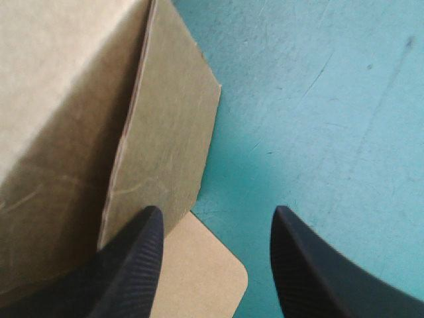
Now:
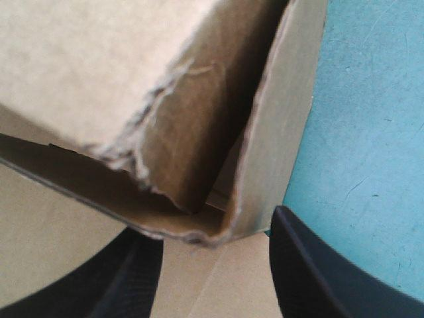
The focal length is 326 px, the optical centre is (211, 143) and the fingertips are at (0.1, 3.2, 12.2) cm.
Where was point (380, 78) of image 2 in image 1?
[273, 50]
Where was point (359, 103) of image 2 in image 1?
[256, 74]
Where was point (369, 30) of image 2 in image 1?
[263, 4]
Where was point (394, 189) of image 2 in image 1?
[283, 147]
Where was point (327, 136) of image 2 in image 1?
[231, 104]
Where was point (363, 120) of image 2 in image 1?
[259, 89]
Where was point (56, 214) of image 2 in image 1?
out of view
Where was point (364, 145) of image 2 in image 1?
[260, 111]
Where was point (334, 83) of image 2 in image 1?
[235, 56]
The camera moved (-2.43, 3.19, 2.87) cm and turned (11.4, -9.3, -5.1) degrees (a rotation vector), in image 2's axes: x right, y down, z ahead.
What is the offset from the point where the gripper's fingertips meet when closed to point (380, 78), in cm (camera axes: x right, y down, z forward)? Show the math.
Match in image 1: (273, 50)
Lens distortion: small
With the camera's turn undone = (273, 50) rotated by (-11.4, 9.3, 5.1) degrees = (332, 123)
Disparity in x = 332 − 380 = -48 px
Pixels from centre = 332 − 211 = 121 px
Depth = (focal length × move right − pixels from centre × move ahead) / disparity = (326 × (-2.43) − 121 × 2.87) / (-48) = (-792.18 − 347.27) / (-48) = -1139.45 / (-48) = 23.7 cm
Right of the camera = (x − centre x) × depth / focal length = (380 − 211) × 23.7 / 326 = 12.3 cm
Down from the camera = (y − centre y) × depth / focal length = (78 − 143) × 23.7 / 326 = -4.7 cm
Offset = (right, down, depth) − fingertips = (12.3, -4.7, 23.7) − (0.1, 3.2, 12.2) = (12.2, -7.9, 11.5) cm
If I closed now, would that point be between the fingertips? no
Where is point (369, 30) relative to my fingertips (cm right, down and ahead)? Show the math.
Match in image 1: (263, 4)
Lens distortion: small
With the camera's turn undone = (263, 4) rotated by (-11.4, 9.3, 5.1) degrees = (324, 79)
Disparity in y = 79 − 30 = 49 px
Pixels from centre = 79 − 143 = -64 px
Depth = (focal length × move down − pixels from centre × move ahead) / disparity = (326 × 3.19 − (-64) × 2.87) / 49 = (1039.94 − (-183.68)) / 49 = 1223.62 / 49 = 25.0 cm
Right of the camera ≈ 11.9 cm
Down from the camera ≈ -8.5 cm
Offset = (right, down, depth) − fingertips = (11.9, -8.5, 25.0) − (0.1, 3.2, 12.2) = (11.8, -11.7, 12.8) cm
If I closed now, would that point be between the fingertips? no
